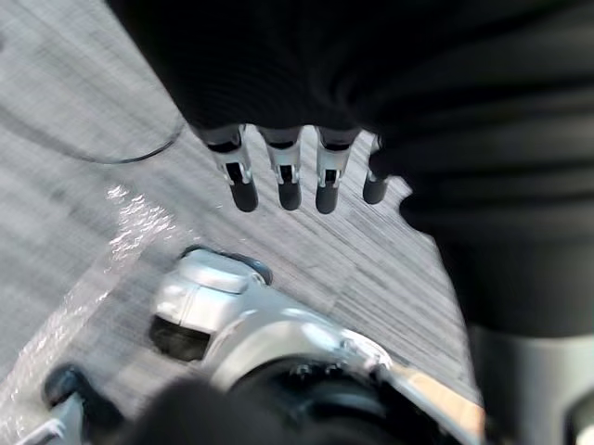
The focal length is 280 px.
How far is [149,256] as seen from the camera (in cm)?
56.8

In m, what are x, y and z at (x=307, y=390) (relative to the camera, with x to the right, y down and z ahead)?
(0.001, 0.066, 0.117)

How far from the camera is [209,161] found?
1.996 feet

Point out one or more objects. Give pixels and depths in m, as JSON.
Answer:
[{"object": "grey floor", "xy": [84, 93], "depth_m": 0.551}]

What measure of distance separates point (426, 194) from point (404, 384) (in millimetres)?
102

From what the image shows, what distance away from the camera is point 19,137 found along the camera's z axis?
51.8 centimetres

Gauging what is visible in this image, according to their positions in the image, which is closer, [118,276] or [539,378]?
[539,378]

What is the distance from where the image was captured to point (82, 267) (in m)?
0.54

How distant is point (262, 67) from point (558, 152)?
61 mm

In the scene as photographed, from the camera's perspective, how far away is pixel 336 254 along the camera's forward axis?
2.265ft

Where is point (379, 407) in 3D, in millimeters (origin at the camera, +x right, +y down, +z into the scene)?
(29, 70, 111)

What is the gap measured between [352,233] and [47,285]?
2.073ft

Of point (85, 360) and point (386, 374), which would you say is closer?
point (386, 374)

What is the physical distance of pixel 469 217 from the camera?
0.185ft

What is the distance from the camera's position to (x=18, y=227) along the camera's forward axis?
512mm

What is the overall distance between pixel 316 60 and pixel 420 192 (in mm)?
37

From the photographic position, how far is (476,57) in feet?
0.15

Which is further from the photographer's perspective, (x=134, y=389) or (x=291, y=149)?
(x=134, y=389)
